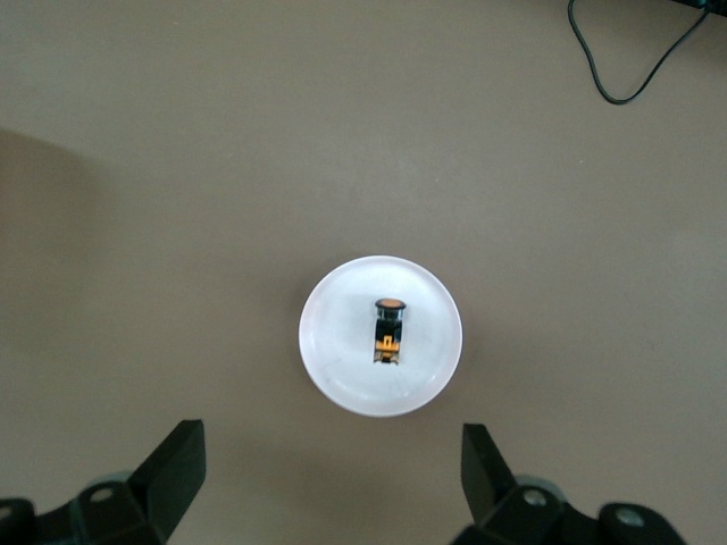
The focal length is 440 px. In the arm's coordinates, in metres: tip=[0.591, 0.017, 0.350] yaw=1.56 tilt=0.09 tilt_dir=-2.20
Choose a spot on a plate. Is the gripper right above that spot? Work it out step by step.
Plate: at (336, 332)
Where the gripper would land: (375, 307)
Gap right in the image ≈ -0.046 m
Gap up in the image ≈ -0.030 m
Image right, in the arm's axes = (cos(yaw), sin(yaw)) = (cos(1.56), sin(1.56)) = (0.011, 1.000)
Image up, in the arm's axes = (-sin(yaw), cos(yaw)) = (-1.000, 0.011)
Move = gap right * image right + gap up * image up = -0.046 * (0.011, 1.000) + (-0.030) * (-1.000, 0.011) = (0.029, -0.046) m
New position = tip + move = (0.591, 0.017) + (0.029, -0.046) = (0.620, -0.029) m
Length of the move = sqrt(0.029^2 + (-0.046)^2) = 0.054 m
Lined up (within 0.02 m)? 0.054 >= 0.02, so no
